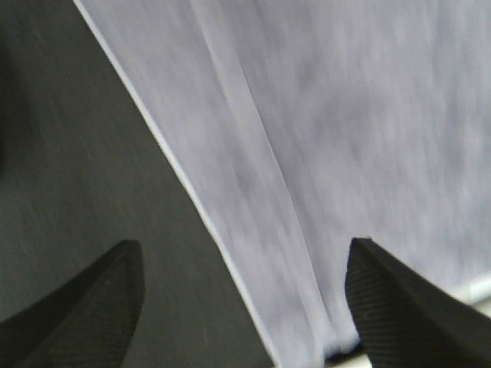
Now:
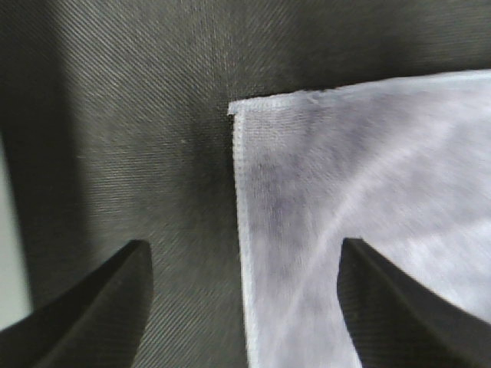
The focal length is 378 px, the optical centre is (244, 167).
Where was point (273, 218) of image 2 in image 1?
out of view
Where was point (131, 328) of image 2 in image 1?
on the gripper
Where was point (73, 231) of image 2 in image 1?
out of view
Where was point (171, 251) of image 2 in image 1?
[48, 17]
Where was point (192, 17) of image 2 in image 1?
out of view
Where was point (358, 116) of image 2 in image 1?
out of view
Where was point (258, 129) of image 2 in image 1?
out of view
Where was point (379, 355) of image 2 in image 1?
on the gripper
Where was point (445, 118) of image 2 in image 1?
out of view
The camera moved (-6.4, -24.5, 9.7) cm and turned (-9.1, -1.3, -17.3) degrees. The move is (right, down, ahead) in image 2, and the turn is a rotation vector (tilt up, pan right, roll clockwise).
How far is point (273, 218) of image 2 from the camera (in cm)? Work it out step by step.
Same point in image 1: out of view, so can't triangulate
Depth ≈ 17.6 cm
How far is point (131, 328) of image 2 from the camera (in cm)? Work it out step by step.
Same point in image 1: it moves with the camera, so can't triangulate
Depth ≈ 10.1 cm
